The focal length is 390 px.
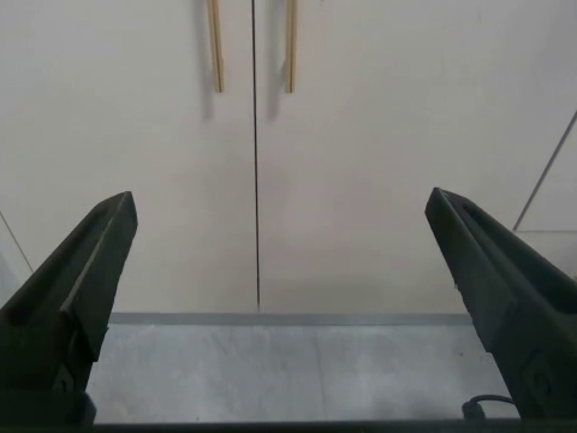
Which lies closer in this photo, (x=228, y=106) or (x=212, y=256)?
(x=228, y=106)

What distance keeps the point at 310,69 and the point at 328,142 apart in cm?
9.9

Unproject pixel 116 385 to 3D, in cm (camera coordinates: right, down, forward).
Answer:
(-33.8, 33.1, 73.5)

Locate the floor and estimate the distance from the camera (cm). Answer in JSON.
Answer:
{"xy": [231, 360], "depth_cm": 78.7}

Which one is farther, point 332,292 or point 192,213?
point 332,292

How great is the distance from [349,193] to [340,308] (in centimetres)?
27.8

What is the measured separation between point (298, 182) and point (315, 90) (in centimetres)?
13.2

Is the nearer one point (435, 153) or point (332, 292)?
point (435, 153)

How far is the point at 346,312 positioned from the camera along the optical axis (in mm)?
761

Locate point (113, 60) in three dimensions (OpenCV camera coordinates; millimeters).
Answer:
(-196, -175, 426)

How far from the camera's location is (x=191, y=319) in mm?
820

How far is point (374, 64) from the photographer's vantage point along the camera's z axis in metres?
0.45

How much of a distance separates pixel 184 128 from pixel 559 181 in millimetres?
522

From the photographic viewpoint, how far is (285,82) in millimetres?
456

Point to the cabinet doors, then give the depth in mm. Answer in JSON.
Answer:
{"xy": [376, 181], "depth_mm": 559}

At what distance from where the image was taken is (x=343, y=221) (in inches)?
23.85

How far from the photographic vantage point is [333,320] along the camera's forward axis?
83.6cm

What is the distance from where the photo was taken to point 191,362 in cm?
77.8

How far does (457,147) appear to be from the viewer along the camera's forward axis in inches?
20.91
